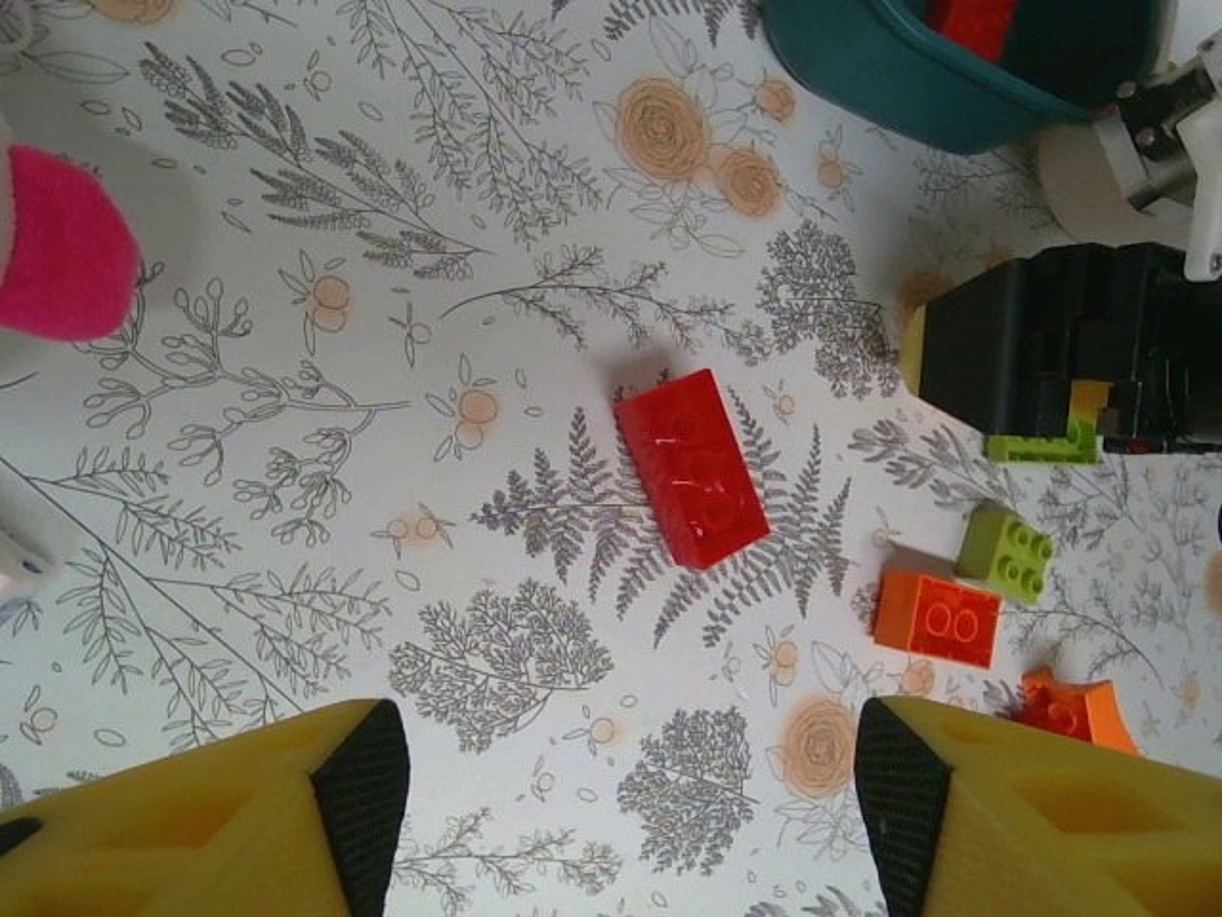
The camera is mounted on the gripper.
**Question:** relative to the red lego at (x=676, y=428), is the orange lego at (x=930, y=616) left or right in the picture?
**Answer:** right

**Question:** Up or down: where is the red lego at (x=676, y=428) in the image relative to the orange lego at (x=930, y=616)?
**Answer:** up

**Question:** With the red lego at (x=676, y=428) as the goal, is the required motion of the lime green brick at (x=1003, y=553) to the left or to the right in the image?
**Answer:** left

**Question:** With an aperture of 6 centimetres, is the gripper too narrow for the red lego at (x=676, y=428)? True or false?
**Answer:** False.

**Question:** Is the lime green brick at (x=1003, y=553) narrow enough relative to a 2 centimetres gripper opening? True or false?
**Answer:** False.

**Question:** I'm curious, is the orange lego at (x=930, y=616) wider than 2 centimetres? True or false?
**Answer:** True.

